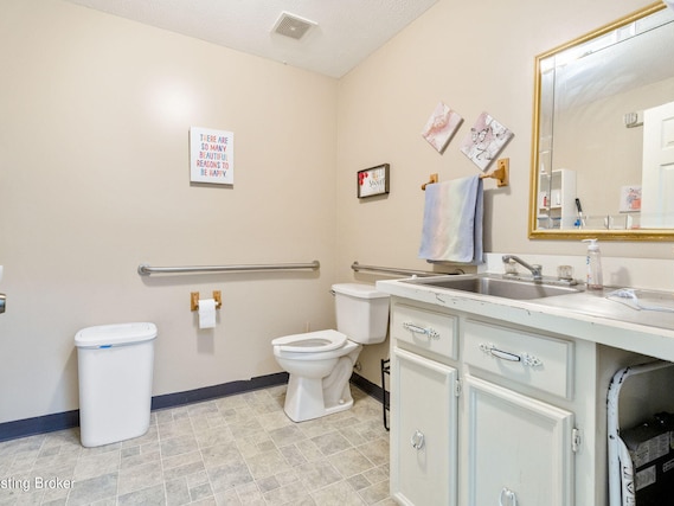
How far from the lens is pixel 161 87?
198 cm

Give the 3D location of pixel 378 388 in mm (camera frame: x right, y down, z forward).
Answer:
(266, 882, 2227)

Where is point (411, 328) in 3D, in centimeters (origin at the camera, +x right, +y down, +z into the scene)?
(26, 27, 123)

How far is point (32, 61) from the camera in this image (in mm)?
1665

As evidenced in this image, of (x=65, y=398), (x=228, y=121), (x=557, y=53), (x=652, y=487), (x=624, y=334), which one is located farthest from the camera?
(x=228, y=121)

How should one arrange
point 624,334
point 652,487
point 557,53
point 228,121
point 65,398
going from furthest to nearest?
point 228,121, point 65,398, point 557,53, point 652,487, point 624,334

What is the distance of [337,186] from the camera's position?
266 cm

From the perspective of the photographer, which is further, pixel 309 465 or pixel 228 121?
pixel 228 121

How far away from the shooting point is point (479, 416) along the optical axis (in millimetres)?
1029

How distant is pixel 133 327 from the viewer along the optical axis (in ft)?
5.97

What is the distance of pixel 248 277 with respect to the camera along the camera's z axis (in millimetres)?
2297

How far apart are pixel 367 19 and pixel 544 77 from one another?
1.05 meters

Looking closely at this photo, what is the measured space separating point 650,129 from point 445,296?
886 millimetres

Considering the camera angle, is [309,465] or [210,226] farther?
[210,226]

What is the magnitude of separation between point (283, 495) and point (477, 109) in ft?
6.26

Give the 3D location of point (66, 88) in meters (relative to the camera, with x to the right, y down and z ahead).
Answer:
(-1.45, -0.88, 1.74)

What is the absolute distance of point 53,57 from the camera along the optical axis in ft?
5.60

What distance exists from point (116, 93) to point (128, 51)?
0.84 feet

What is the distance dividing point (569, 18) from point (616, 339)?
1.27m

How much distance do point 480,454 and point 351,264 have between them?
5.22 feet

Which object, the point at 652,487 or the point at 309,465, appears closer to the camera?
the point at 652,487

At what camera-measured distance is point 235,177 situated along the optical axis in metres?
2.23

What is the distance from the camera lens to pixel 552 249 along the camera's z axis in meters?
1.40
